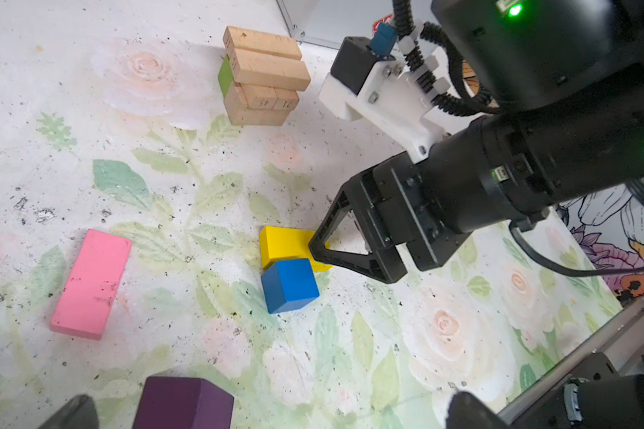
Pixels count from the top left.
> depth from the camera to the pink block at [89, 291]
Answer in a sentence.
The pink block at [89, 291] is at a depth of 22.0 centimeters.
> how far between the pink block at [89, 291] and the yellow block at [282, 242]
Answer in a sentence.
The estimated distance from the yellow block at [282, 242] to the pink block at [89, 291] is 14.2 centimeters.
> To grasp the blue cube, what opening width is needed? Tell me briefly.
The blue cube measures 4.0 centimeters across.
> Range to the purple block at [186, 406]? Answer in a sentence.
The purple block at [186, 406] has a depth from the camera of 20.2 centimeters.
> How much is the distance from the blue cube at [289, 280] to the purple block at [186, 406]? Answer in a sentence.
Taking depth into account, the blue cube at [289, 280] and the purple block at [186, 406] are 10.3 centimeters apart.
